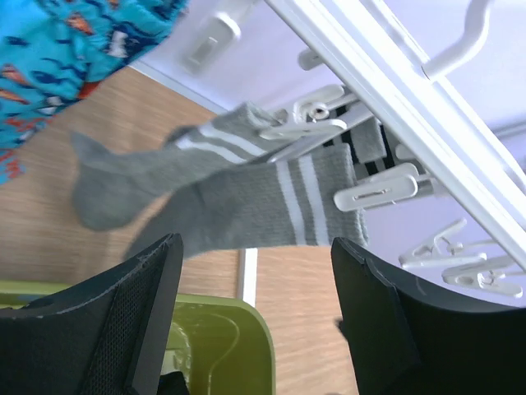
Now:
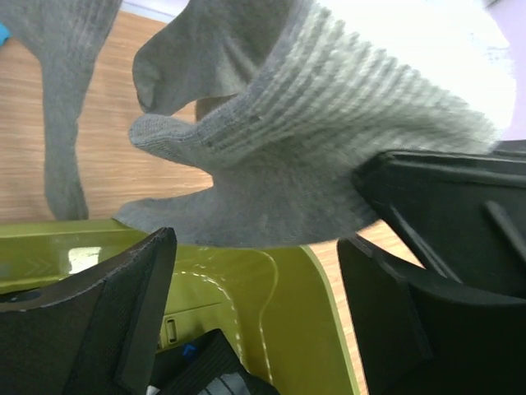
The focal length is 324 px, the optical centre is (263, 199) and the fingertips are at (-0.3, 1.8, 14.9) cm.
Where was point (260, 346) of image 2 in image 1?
[206, 391]
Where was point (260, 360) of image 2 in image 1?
out of view
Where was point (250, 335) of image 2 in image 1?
[198, 379]
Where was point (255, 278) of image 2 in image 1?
[217, 338]
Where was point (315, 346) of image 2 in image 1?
out of view
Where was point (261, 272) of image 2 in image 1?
[224, 335]
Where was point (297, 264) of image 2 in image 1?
[254, 337]
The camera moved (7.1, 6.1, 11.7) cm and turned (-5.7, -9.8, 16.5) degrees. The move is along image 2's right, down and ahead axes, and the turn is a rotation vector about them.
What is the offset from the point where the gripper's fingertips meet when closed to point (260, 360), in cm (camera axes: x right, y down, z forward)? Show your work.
In image 1: out of view, so can't triangulate
Depth by eye ≈ 34.3 cm
Right of the camera ≈ -0.3 cm
Down from the camera ≈ 17.3 cm
Offset = (right, down, depth) - fingertips = (-0.3, 17.3, 34.3) - (-0.3, 1.8, 14.9) = (0.0, 15.5, 19.4) cm
Is that point where the fingertips would close? no
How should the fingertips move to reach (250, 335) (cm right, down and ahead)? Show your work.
In image 1: (198, 379)
Lens distortion: small
Corrected for the turn = (198, 379) rotated by (5.7, 9.8, -16.5) degrees = (301, 341)
Disparity in x = 301 - 250 = 51 px
Pixels from centre = 301 - 263 = 38 px
Depth = (focal length * move right - pixels from centre * move ahead) / disparity = (324 * 7.1 - 38 * 11.7) / 51 = (2300.4 - 444.6) / 51 = 1855.8 / 51 = 36.4 cm
Right of the camera = (x - centre x) * depth / focal length = (250 - 263) * 36.4 / 324 = -1.5 cm
Down from the camera = (y - centre y) * depth / focal length = (335 - 199) * 36.4 / 324 = 15.3 cm
Offset = (right, down, depth) - fingertips = (-1.5, 15.3, 36.4) - (-0.3, 1.8, 14.9) = (-1.2, 13.5, 21.5) cm
Is that point where the fingertips would close? no
